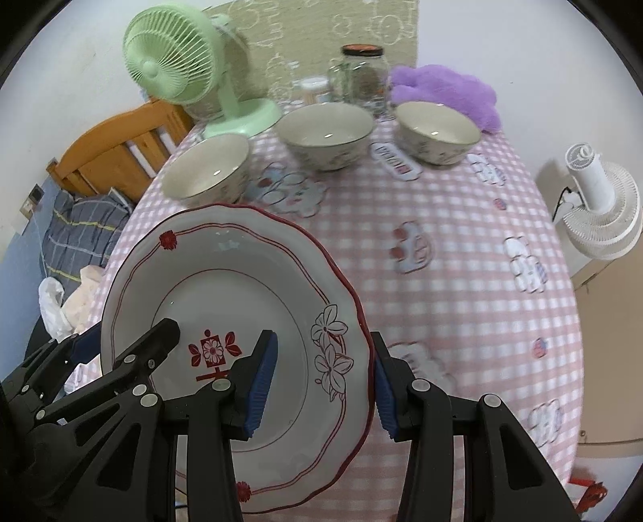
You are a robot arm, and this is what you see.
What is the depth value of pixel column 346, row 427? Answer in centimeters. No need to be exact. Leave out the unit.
9

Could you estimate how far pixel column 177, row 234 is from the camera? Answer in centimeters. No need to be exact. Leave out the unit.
13

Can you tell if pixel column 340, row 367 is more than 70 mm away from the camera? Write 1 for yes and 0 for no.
1

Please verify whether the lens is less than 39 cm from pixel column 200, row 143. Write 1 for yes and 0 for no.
1

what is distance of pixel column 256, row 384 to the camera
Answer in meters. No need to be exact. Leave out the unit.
0.08

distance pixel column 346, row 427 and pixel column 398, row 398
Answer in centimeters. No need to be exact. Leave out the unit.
4

